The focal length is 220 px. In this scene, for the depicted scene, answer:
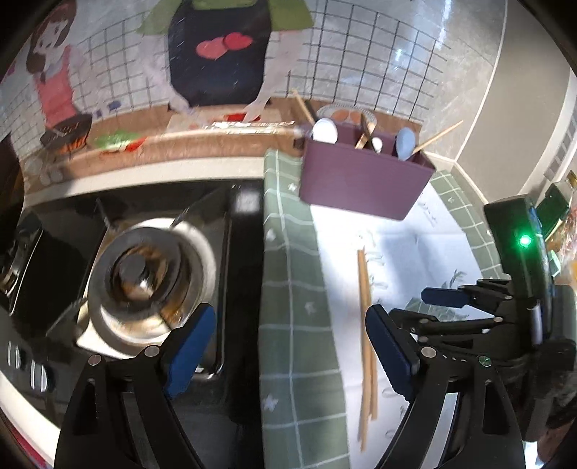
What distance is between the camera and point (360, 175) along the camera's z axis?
271 mm

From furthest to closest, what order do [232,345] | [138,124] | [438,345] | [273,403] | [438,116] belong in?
[438,116], [138,124], [232,345], [273,403], [438,345]

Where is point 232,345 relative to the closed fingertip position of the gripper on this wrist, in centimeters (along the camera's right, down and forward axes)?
(-5.5, 6.3, 6.1)

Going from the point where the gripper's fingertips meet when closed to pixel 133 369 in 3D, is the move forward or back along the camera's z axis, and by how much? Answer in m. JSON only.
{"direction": "back", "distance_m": 0.075}

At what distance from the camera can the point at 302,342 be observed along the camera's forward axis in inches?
7.75

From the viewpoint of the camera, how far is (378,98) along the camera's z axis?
312mm

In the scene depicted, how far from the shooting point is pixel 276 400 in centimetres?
15.5

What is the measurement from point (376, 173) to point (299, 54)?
8.80 inches

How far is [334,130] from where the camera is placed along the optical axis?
10.80 inches

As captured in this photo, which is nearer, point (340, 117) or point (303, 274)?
point (303, 274)

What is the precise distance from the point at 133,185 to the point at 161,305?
0.264 metres

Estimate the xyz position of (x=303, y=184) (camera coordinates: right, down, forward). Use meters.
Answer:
(0.020, -0.082, 0.301)

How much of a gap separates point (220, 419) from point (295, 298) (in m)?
0.144

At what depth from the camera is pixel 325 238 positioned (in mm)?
288

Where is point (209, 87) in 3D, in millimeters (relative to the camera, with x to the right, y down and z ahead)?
(-131, -255, 279)

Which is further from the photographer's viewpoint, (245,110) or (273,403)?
(245,110)

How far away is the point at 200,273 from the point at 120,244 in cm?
11.0

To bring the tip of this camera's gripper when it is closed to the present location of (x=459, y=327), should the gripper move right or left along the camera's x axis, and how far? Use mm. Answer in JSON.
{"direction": "right", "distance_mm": 119}

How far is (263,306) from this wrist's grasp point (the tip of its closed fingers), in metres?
0.086

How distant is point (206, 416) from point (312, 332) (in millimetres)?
135

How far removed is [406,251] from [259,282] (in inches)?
8.26

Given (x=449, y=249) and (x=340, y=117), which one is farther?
(x=340, y=117)

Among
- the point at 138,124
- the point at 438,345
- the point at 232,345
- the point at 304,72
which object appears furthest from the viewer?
the point at 138,124

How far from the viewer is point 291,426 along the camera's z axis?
0.144 metres

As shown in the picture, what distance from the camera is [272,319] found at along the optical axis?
200 mm

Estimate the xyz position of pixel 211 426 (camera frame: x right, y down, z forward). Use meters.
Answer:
(-0.070, 0.165, 0.140)

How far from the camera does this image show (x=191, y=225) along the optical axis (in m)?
0.266
